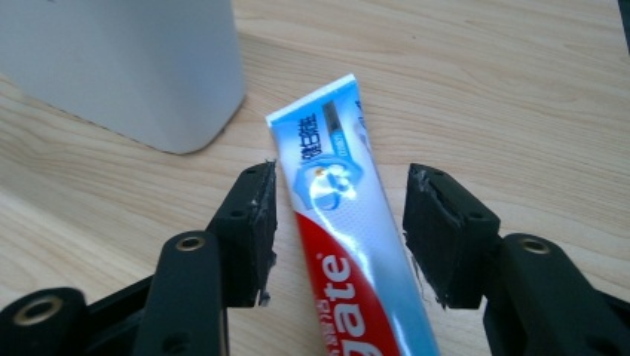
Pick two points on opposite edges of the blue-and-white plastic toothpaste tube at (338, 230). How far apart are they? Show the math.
Physical span ≈ 3.9 cm
Endpoints: (303, 241), (391, 214)
Apparent span = √((391 - 303)² + (241 - 214)²) = 92 px
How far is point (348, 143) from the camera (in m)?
0.155
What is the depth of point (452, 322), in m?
0.141
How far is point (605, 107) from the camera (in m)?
0.212
